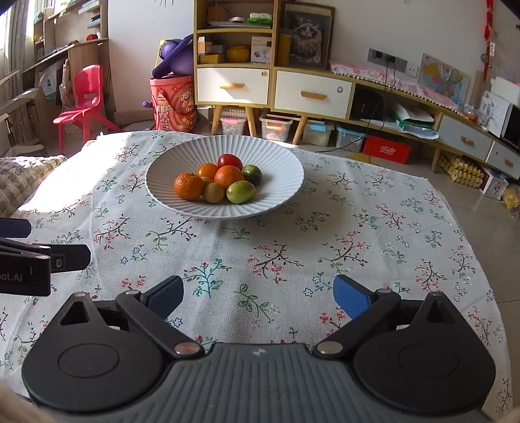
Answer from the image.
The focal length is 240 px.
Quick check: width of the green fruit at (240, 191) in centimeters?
3.3
